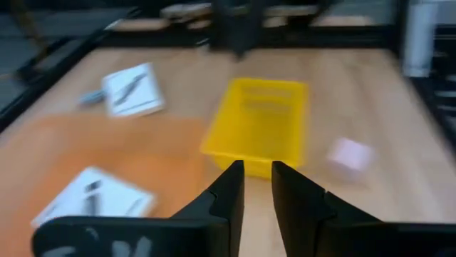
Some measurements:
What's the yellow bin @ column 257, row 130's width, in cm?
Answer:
11.6 cm
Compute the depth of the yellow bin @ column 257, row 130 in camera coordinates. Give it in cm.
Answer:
36.2 cm
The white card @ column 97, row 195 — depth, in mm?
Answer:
282 mm
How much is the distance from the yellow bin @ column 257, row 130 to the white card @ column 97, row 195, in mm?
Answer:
236 mm
